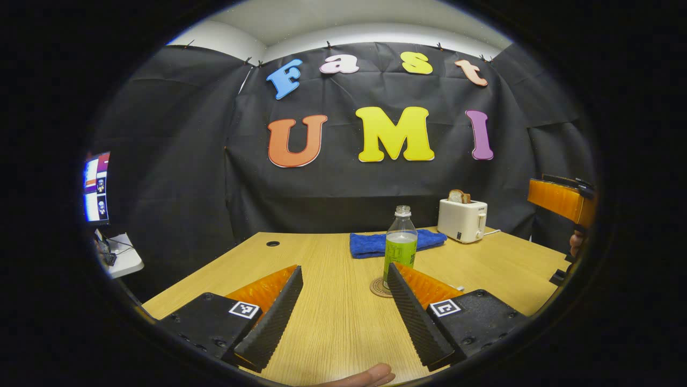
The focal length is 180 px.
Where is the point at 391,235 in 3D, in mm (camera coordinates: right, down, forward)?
(82, 75, 277)

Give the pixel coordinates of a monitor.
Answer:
[96, 186]

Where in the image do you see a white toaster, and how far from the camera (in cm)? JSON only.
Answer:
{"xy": [460, 219], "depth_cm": 50.8}

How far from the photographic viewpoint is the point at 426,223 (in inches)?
27.81

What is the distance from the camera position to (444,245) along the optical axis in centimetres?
49.3

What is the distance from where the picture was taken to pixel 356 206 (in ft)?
2.278

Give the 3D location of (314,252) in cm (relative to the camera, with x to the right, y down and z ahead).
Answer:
(-8.9, 19.5, 50.3)

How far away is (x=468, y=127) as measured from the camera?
610 millimetres

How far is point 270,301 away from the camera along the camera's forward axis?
83 mm

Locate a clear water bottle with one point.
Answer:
(400, 249)

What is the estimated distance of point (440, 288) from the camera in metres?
0.089

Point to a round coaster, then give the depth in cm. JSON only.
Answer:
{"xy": [379, 288], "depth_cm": 29.0}

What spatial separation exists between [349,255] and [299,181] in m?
0.405

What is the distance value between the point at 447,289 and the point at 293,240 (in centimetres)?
59.9

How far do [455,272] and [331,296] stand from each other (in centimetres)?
29.9

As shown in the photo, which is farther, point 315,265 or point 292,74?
point 292,74

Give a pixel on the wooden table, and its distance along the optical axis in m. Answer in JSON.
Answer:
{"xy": [333, 322], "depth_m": 0.200}

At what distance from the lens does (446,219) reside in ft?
1.950

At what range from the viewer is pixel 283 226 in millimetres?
735

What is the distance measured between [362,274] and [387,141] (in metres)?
0.571

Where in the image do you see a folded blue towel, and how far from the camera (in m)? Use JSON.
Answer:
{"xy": [375, 243], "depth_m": 0.516}
